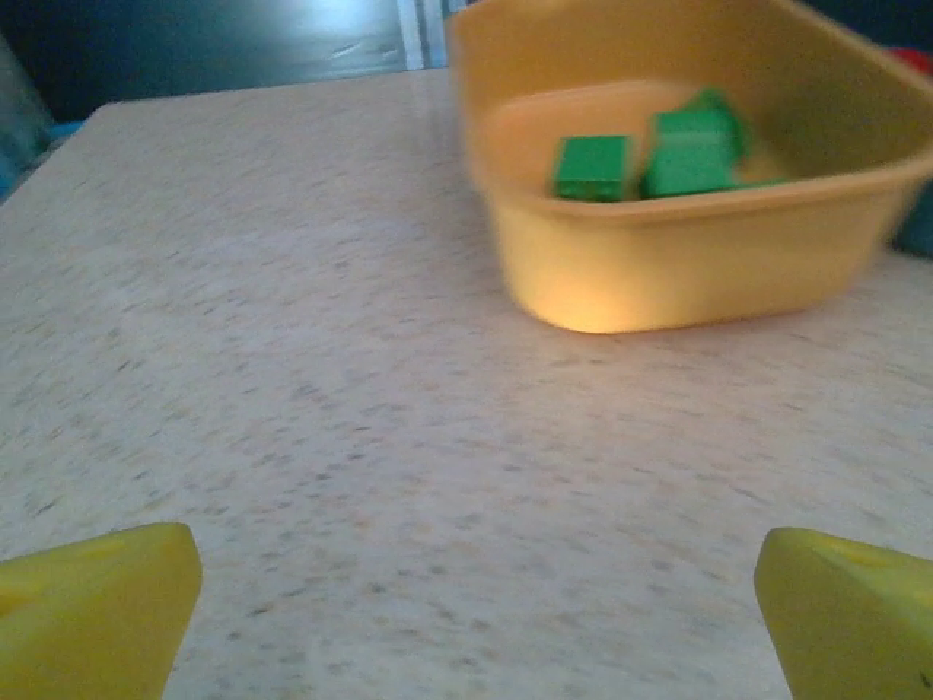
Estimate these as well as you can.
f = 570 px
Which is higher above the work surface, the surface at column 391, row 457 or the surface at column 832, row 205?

The surface at column 832, row 205.

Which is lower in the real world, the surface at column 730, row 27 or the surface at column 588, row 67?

The surface at column 588, row 67.

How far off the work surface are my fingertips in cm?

6.8 cm.

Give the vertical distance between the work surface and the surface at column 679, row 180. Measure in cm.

3.7 cm.

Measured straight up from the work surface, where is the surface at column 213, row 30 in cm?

4.2 cm.

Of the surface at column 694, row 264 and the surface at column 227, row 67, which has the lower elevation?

The surface at column 227, row 67.

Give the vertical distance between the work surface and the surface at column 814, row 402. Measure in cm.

0.0 cm.

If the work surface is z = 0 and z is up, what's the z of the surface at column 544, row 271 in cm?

3.8 cm.

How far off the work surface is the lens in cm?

15.8 cm.

